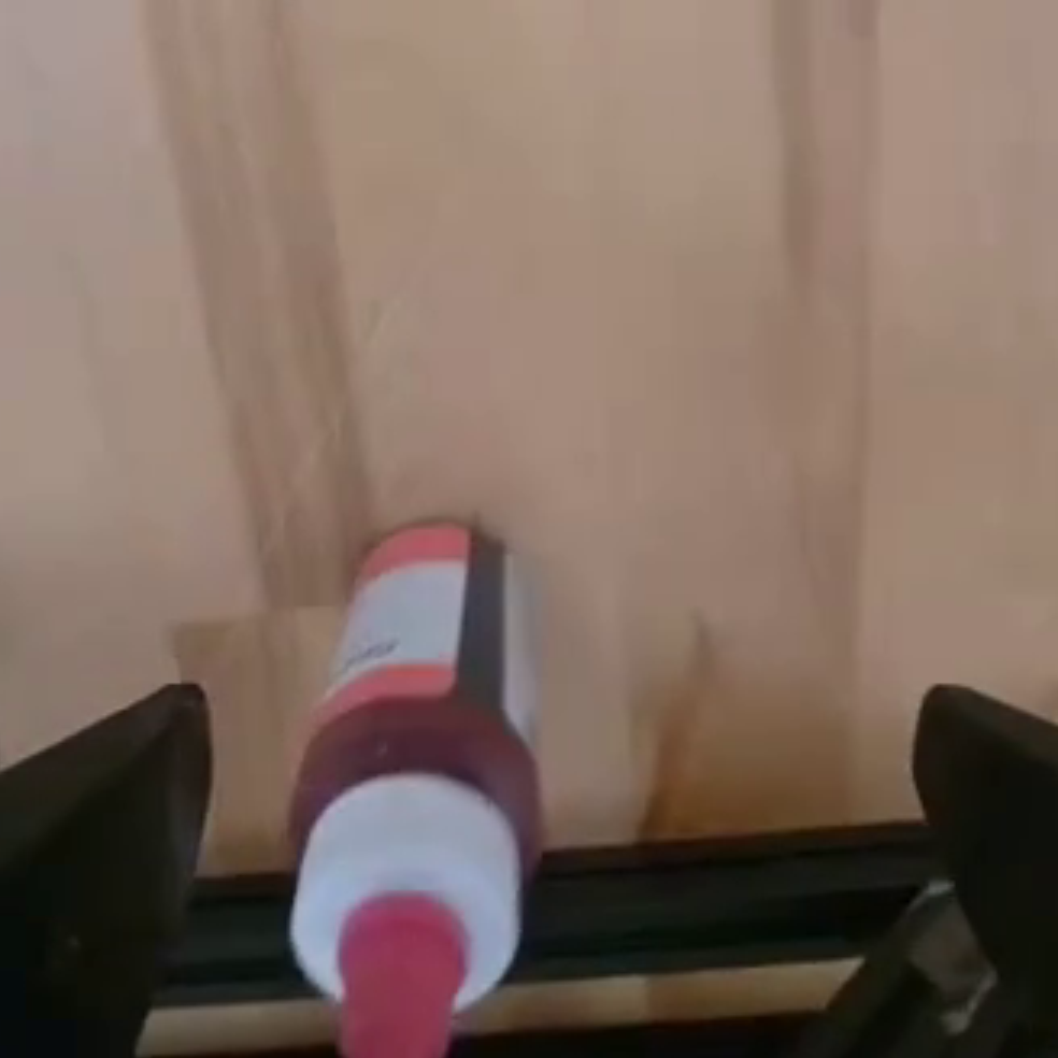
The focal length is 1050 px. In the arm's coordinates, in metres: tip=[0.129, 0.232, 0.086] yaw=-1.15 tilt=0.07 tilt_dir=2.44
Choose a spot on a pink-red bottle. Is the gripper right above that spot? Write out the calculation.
Pink-red bottle: at (414, 808)
Going straight down, the gripper lands at: (577, 475)
Gap right in the picture: about -0.020 m
Gap up in the picture: about -0.015 m
Picture right, in the arm's axes = (cos(yaw), sin(yaw)) = (cos(-1.15), sin(-1.15)) = (0.408, -0.913)
Picture up, in the arm's axes = (-sin(yaw), cos(yaw)) = (0.913, 0.408)
Move = gap right * picture right + gap up * picture up = -0.020 * (0.408, -0.913) + (-0.015) * (0.913, 0.408) = (-0.022, 0.012) m
Goal = tip + move = (0.129, 0.232) + (-0.022, 0.012) = (0.107, 0.244) m
Length of the move = sqrt((-0.022)^2 + 0.012^2) = 0.025 m
Lined up (within 0.02 m)? 0.025 >= 0.02, so no
